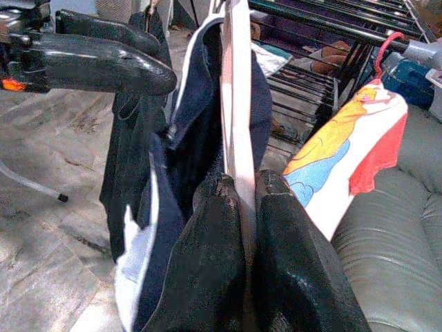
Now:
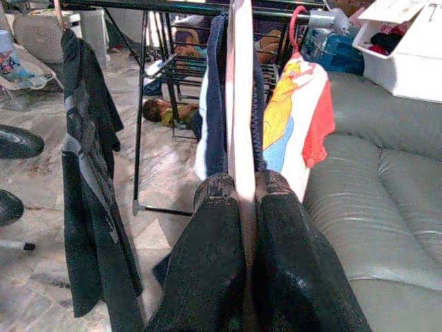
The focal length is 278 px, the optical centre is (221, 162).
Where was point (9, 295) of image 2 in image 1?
[38, 237]
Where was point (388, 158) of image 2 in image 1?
[436, 205]
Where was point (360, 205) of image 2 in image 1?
[397, 246]
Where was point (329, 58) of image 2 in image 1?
[396, 85]
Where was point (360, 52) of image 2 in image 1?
[432, 86]
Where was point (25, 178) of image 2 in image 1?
[71, 133]
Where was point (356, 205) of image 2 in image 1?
[391, 245]
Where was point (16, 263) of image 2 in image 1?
[49, 210]
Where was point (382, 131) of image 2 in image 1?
[436, 175]
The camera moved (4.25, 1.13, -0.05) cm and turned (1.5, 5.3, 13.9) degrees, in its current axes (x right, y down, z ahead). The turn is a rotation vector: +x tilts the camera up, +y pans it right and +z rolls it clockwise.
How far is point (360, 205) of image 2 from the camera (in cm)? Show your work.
Same point in image 1: (397, 246)
Lens distortion: small
With the camera's turn undone = (397, 246) rotated by (-1.5, -5.3, -13.9) degrees = (379, 209)
Shift in x = 379 - 360 = 19 px
Pixels from centre = 379 - 221 = 158 px
Depth = (focal length * move right - pixels from centre * move ahead) / shift = (278 * 4.25 - 158 * (-0.05)) / 19 = (1181.5 - (-7.9)) / 19 = 1189.4 / 19 = 62.6 cm
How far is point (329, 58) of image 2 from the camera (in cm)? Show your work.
Same point in image 1: (396, 85)
Lens distortion: small
With the camera's turn undone = (396, 85) rotated by (-1.5, -5.3, -13.9) degrees = (340, 62)
Shift in x = 340 - 329 = 11 px
Pixels from centre = 340 - 221 = 119 px
Depth = (focal length * move right - pixels from centre * move ahead) / shift = (278 * 4.25 - 119 * (-0.05)) / 11 = (1181.5 - (-5.95)) / 11 = 1187.45 / 11 = 108.0 cm
